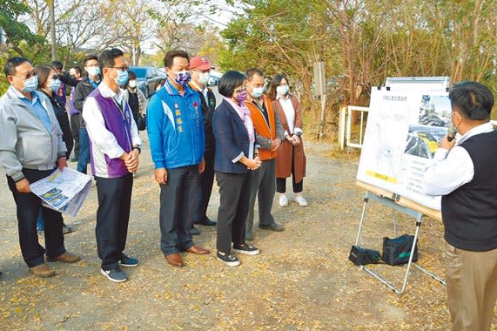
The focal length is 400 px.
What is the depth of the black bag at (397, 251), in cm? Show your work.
Endpoints: (381, 254), (417, 254)
True size ≈ 35.2 cm
Size in pixels = 417 − 381 = 36 px
Distance from the camera = focal length × true size / size in pixels = 400 × 35.2 / 36 = 391.1 cm
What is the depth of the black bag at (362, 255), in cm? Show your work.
Endpoints: (349, 253), (380, 261)
True size ≈ 30.4 cm
Size in pixels = √((380 − 349)² + (261 − 253)²) = 32 px
Distance from the camera = focal length × true size / size in pixels = 400 × 30.4 / 32 = 380.0 cm
